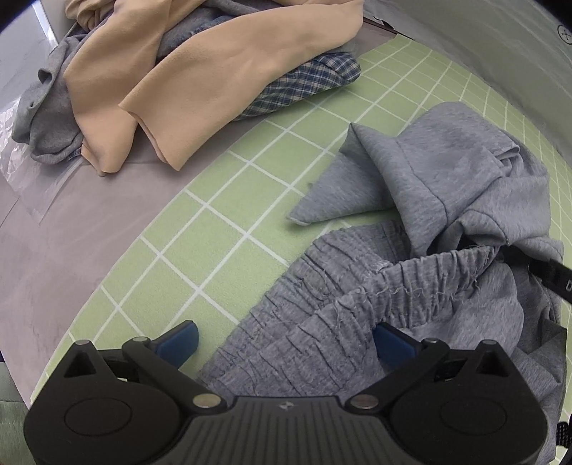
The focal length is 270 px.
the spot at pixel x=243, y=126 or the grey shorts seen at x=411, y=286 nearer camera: grey shorts seen at x=411, y=286
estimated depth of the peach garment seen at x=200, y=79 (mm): 144
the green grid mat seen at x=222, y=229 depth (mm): 170
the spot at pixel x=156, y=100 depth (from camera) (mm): 145
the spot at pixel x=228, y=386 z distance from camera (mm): 127
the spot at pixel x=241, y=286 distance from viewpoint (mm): 157
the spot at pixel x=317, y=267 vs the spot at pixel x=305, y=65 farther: spot at pixel x=305, y=65
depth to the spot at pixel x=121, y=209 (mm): 175
